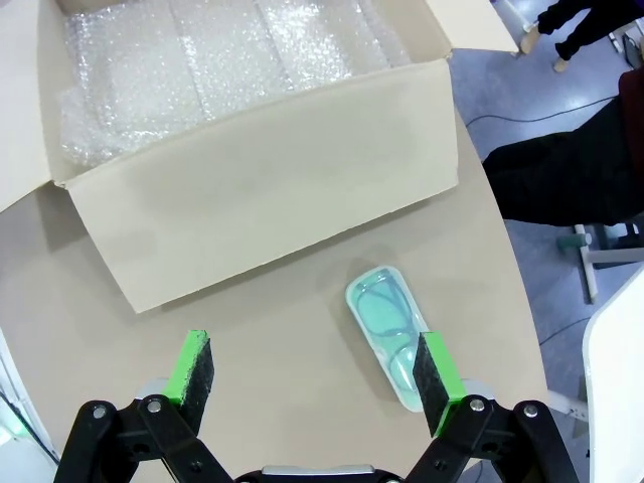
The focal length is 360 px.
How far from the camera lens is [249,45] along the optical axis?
0.348 metres

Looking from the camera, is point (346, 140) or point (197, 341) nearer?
point (197, 341)

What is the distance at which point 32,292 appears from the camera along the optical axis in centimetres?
29.8

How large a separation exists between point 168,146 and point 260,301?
0.564ft

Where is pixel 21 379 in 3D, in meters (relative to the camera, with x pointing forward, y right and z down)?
(0.287, -0.340, 0.149)

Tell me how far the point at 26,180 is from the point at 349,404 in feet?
1.205

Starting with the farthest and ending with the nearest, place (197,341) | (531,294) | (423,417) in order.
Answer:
(531,294)
(423,417)
(197,341)

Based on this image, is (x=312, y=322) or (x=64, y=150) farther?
(x=312, y=322)

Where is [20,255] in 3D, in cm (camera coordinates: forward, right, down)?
(29.7, -32.8, 0.8)

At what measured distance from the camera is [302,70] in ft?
1.166

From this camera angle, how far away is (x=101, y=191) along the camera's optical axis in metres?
0.236

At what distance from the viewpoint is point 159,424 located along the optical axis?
3.21 inches

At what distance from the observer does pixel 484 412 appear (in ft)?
0.287

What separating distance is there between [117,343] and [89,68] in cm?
29.9

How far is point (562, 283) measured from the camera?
55.36 inches

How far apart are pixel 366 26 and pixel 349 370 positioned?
38.6 cm

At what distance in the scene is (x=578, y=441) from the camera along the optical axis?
1.405 metres

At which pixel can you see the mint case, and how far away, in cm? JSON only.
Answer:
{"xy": [394, 337], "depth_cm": 35.6}
